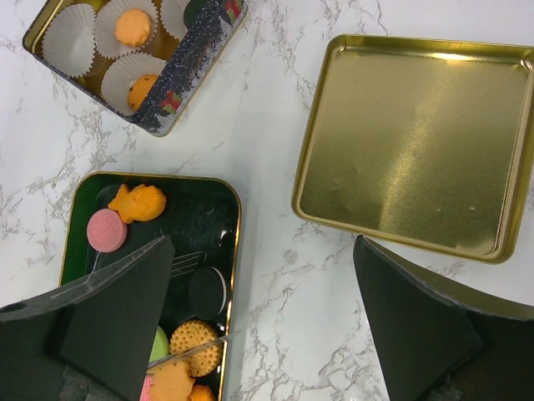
Estimate the gold lid's position minus the fingertip point, component-wise along the camera axes x right, y down, z forward, in cm.
(13.2, -7.1, 12.8)
